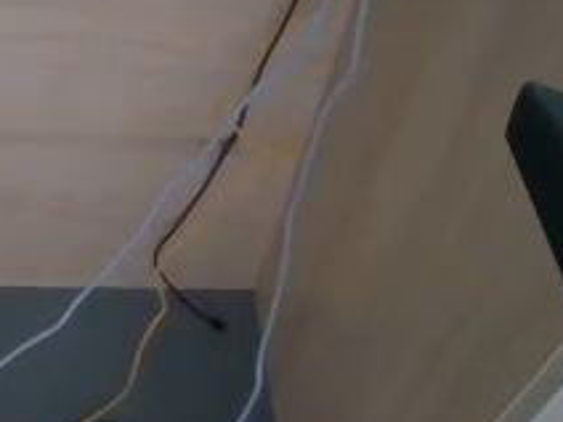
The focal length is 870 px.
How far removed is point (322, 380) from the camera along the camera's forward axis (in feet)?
3.37

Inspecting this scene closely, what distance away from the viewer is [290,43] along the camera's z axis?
0.95m

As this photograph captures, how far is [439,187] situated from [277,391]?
0.52 m

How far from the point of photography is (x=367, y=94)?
2.912 feet

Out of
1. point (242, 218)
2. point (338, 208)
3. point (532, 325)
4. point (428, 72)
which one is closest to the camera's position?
point (532, 325)

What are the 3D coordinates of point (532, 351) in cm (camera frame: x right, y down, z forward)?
(16.0, 9.2, 63.2)

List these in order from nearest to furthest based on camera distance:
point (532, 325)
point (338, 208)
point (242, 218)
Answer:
1. point (532, 325)
2. point (338, 208)
3. point (242, 218)

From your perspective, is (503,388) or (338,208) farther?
(338,208)

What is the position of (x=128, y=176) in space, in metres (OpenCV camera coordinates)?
(-0.192, -0.041, 1.077)

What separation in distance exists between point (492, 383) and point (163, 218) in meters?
0.57

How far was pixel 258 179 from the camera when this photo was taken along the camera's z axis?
3.645 feet

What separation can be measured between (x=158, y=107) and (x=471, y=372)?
0.46 meters

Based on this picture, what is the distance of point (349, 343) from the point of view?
946 mm

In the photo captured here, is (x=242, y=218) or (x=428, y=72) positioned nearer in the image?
(x=428, y=72)

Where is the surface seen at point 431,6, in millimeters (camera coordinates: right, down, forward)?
(121, -171, 758)

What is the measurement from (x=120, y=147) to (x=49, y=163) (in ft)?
0.30

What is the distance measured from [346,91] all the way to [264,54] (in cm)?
9.7

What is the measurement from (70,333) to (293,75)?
0.48m

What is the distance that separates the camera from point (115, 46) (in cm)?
91.3

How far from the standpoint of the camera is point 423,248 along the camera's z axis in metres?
0.78

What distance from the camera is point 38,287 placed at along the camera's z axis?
3.989 ft

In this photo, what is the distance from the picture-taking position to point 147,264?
121.7 centimetres
